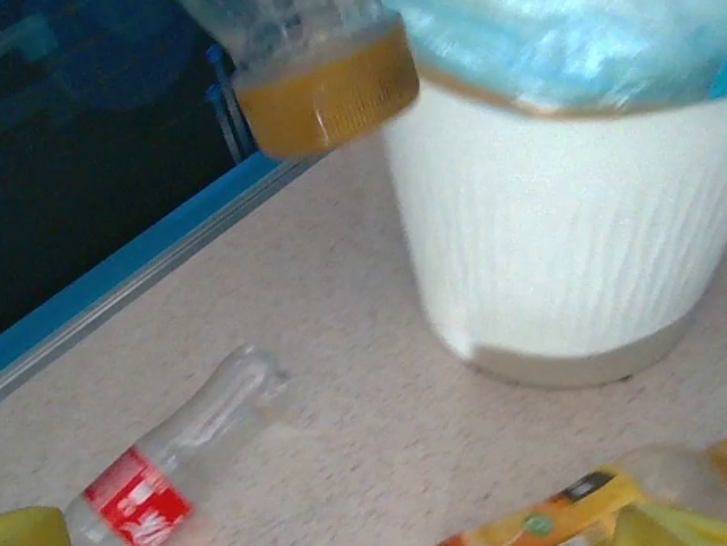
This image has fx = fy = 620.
Query: What's the camera's distance to pixel [26, 501]? Reply in plain English.
Result: The depth of pixel [26, 501] is 18.2 inches.
Query: which of pixel [213, 166] and pixel [18, 332] does the camera see from farther away
Reply in plain English.
Result: Ranking pixel [213, 166] and pixel [18, 332] by depth, the farther comes out as pixel [213, 166].
Query: For this image, is pixel [659, 537] less than 1 inch away from the camera? (Y/N)
Result: N
Query: What's the depth to pixel [357, 513]? Reply in plain English.
Result: Pixel [357, 513] appears at a camera distance of 16.4 inches.
Query: Which of pixel [55, 76] or pixel [420, 475] is the shorter distance from the camera? Reply in plain English.
Result: Of pixel [55, 76] and pixel [420, 475], nearest the camera position is pixel [420, 475].
